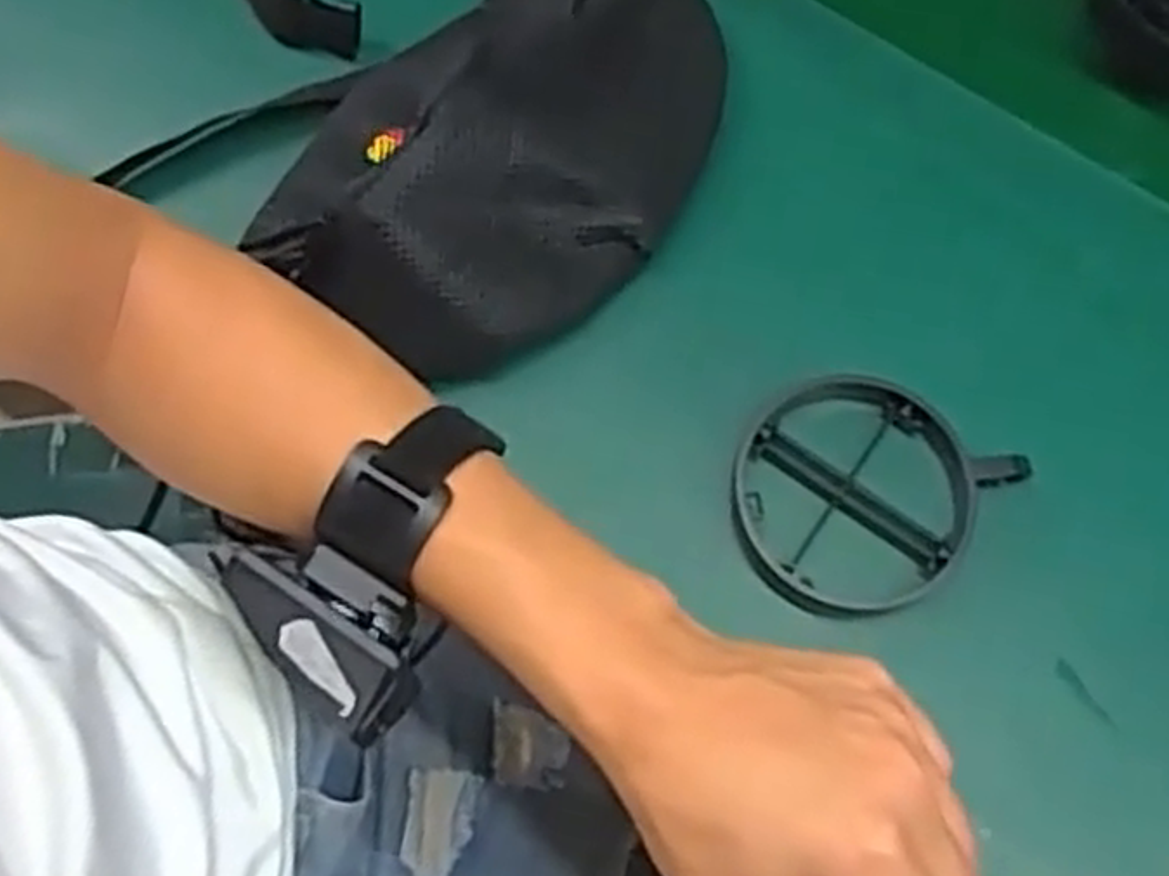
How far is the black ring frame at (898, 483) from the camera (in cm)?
56.3
